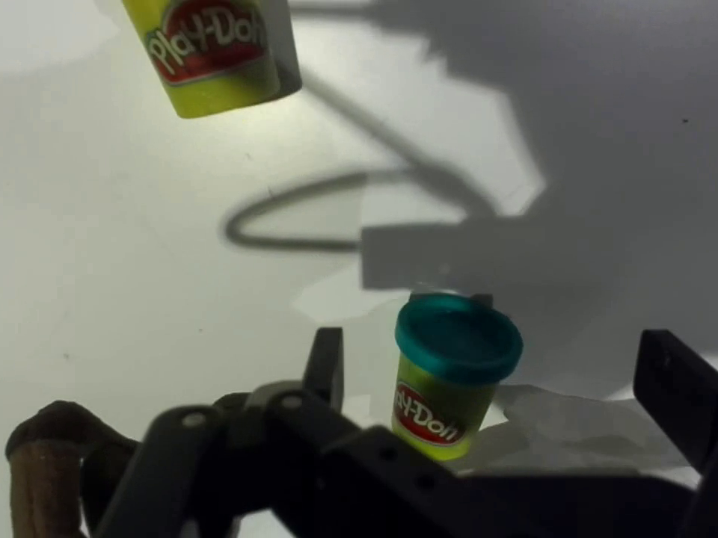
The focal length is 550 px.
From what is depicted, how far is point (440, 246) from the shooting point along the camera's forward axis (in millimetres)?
233

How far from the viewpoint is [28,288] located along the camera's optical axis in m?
0.253

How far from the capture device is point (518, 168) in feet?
0.719

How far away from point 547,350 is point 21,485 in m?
0.235

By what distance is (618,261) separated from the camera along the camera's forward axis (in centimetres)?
23.0

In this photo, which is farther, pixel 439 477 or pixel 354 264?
pixel 354 264

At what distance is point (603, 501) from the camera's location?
0.087 meters

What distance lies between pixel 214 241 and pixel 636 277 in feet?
0.600

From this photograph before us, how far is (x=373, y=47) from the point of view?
20.7cm

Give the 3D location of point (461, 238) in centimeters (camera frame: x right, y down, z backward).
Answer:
(4.4, -1.3, -23.2)

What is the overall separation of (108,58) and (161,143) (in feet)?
0.115

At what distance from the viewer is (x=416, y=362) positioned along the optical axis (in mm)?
205

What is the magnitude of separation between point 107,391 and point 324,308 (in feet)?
0.377

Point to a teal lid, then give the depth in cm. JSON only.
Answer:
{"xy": [456, 339], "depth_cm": 21.9}

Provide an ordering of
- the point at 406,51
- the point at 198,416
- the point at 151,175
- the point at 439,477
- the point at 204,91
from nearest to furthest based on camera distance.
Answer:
1. the point at 439,477
2. the point at 198,416
3. the point at 204,91
4. the point at 406,51
5. the point at 151,175

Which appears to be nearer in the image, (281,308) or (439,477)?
(439,477)

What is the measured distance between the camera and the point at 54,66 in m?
0.217

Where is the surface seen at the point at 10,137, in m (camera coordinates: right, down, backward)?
(-0.139, -0.053, -0.228)
